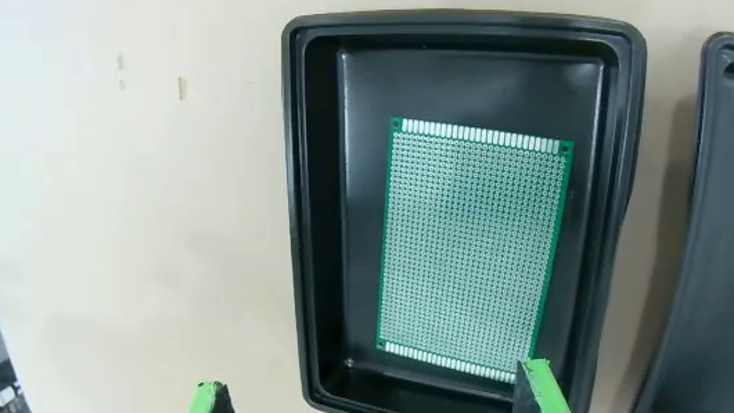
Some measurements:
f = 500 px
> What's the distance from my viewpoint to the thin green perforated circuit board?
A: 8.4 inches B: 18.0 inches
A
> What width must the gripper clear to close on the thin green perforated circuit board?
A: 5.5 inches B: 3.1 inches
B
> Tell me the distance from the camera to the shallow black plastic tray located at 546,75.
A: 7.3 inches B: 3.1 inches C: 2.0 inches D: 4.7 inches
A
